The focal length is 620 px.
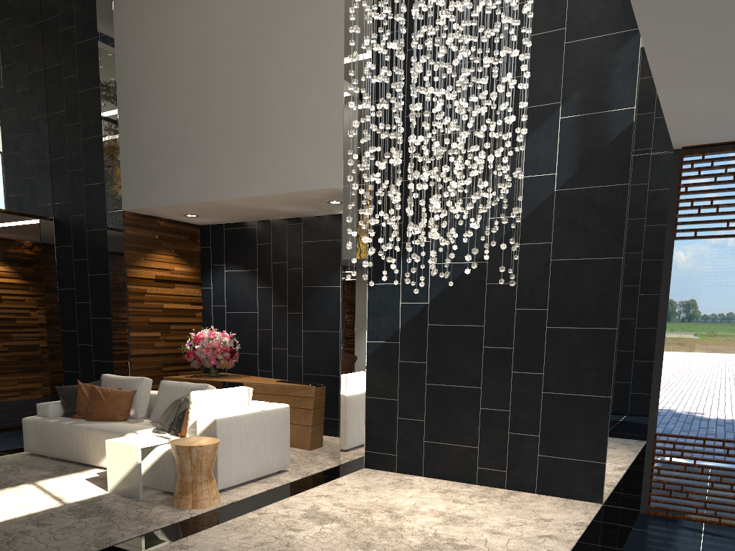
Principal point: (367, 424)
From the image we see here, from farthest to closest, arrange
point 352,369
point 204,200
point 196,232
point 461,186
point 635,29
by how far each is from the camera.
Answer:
point 196,232, point 204,200, point 352,369, point 635,29, point 461,186

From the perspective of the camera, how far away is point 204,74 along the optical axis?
6.73 metres

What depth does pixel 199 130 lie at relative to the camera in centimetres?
686

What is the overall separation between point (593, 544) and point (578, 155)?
3.08 metres

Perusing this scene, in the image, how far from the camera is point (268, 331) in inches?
330

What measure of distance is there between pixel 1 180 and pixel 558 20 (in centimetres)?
665

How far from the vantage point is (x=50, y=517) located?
463cm

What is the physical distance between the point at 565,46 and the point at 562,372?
2.59 metres

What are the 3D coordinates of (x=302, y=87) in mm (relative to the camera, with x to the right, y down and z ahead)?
(-646, -3343, 6151)

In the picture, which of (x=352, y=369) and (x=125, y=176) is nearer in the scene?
(x=352, y=369)

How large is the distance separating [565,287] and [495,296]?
0.61 meters

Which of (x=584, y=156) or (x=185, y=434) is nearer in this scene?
(x=584, y=156)

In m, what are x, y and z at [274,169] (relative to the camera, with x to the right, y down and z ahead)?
(-0.97, -2.65, 6.44)

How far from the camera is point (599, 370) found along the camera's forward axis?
5.11 m

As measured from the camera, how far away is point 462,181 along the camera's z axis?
4.00 meters

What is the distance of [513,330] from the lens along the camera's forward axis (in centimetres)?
542

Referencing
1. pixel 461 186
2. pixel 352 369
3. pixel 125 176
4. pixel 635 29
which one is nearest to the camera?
pixel 461 186

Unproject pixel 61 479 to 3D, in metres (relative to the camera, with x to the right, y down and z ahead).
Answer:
(-2.82, 0.51, 5.71)

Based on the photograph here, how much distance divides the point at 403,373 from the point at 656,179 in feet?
8.70

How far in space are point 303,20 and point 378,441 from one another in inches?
165

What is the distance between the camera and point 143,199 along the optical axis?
293 inches

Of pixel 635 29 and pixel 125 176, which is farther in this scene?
pixel 125 176

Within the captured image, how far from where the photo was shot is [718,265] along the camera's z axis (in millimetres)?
4597
